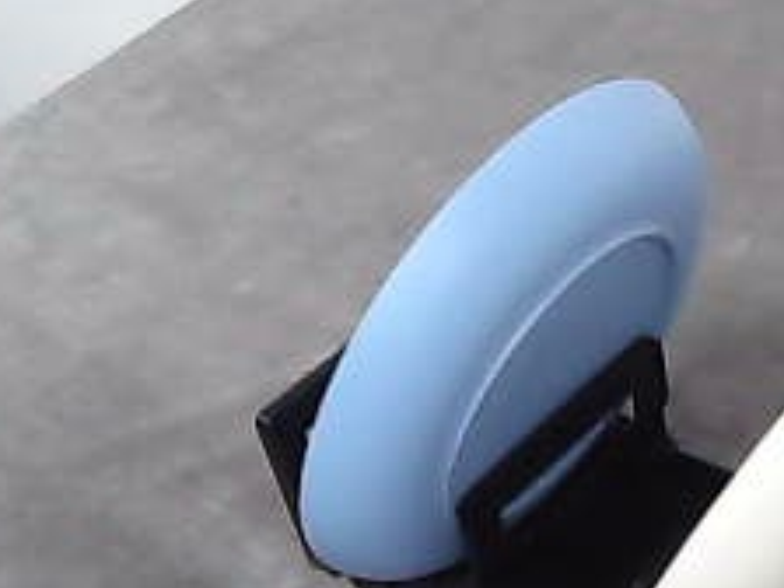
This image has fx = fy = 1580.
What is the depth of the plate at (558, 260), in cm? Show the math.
True span ≈ 18.6 cm
Opposite edges: (310, 540), (687, 117)
Span in pixels = sqrt((687 - 310)^2 + (540 - 117)^2) = 567 px
Depth = focal length * true span / span in pixels = 1580 * 18.6 / 567 = 51.8 cm
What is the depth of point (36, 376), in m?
0.795
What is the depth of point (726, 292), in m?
0.709
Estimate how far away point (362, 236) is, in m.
0.818
